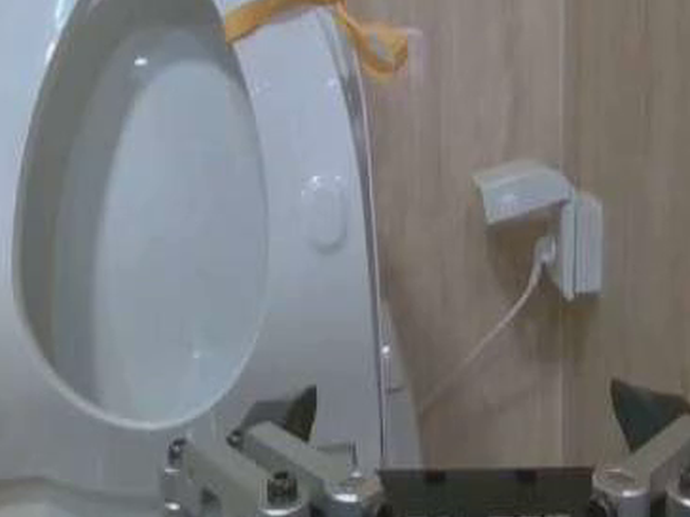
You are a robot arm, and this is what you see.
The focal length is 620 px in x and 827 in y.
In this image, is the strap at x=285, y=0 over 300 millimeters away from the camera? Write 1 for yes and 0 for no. 1
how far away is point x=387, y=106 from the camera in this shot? ~845 millimeters
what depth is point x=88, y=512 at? ~543 millimeters
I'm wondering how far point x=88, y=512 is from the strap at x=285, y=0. ~356 millimeters
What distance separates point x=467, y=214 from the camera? ~848 millimeters
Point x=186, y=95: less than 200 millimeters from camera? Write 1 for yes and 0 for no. 0
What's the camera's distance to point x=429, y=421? ~886 millimeters
